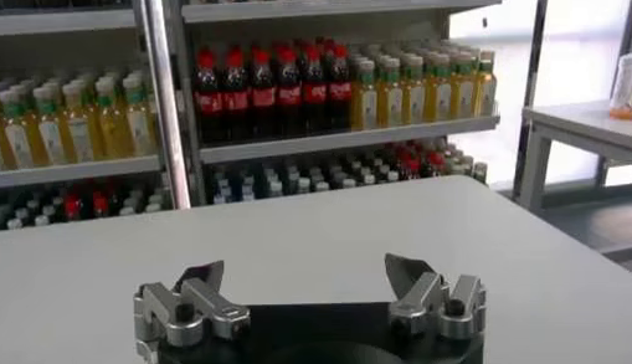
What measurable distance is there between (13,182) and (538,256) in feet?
3.713

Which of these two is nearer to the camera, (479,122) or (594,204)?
(479,122)

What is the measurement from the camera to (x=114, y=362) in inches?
12.70

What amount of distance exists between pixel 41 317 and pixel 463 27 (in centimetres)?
156.5

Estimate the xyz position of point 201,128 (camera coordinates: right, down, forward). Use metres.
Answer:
(-0.304, -0.142, 1.079)

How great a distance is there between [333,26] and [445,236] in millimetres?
1078

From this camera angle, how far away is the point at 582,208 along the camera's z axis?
2.191m

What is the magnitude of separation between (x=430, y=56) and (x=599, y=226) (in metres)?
1.433

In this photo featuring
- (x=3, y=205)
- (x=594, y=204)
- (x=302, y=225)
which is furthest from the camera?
(x=594, y=204)

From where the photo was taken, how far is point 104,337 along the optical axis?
0.349 metres

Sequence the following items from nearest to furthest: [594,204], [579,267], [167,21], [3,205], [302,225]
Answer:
[579,267] → [302,225] → [167,21] → [3,205] → [594,204]

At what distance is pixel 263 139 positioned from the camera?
44.15 inches

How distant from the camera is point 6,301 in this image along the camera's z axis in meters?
0.399

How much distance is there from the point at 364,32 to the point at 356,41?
4.0 centimetres

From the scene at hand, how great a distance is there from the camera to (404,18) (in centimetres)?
144.8

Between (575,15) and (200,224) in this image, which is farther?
(575,15)

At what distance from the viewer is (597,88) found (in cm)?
206.4

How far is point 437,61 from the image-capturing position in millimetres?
1164

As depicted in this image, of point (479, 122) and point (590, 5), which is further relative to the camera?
point (590, 5)

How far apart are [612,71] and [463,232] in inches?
82.06

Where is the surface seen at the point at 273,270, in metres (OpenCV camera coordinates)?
(-0.046, 0.094, 0.439)

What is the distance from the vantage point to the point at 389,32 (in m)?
1.456

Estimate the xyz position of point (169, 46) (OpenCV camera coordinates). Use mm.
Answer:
(-322, -297, 885)
